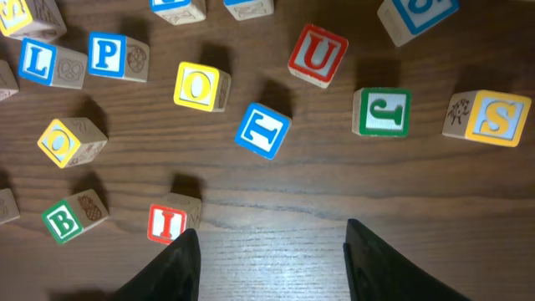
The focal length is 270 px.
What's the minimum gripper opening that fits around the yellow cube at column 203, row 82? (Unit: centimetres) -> 4 centimetres.
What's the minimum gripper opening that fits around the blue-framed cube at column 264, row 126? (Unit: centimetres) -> 3 centimetres.
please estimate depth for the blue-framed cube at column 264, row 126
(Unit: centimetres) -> 18 centimetres.
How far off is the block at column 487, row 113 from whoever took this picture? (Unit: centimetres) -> 16 centimetres.
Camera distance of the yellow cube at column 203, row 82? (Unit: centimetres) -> 19 centimetres.
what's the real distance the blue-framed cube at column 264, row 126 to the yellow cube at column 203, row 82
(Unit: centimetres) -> 5 centimetres.
